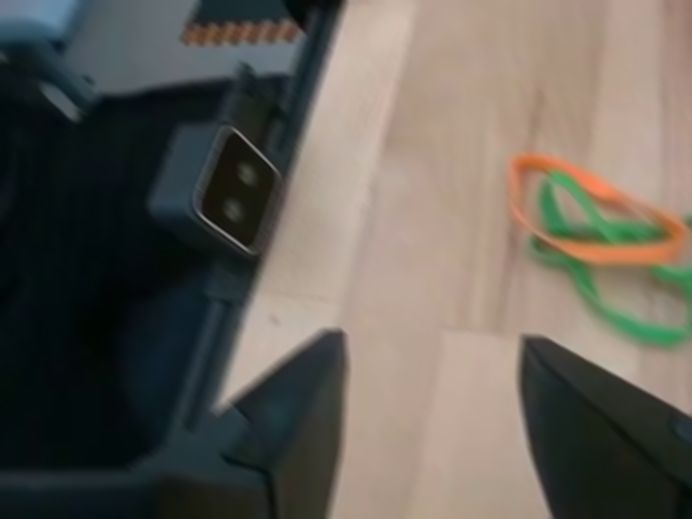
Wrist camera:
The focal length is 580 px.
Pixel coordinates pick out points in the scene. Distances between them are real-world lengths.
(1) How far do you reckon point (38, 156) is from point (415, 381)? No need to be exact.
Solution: 57 centimeters
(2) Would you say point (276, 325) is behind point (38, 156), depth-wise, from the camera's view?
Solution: no
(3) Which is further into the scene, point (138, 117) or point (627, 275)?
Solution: point (138, 117)
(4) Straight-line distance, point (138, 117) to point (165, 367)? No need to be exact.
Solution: 27 centimeters
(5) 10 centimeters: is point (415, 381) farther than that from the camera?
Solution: yes
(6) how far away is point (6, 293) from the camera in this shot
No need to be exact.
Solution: 57 centimeters
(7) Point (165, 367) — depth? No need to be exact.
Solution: 60 centimeters
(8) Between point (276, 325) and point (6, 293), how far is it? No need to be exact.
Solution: 43 centimeters
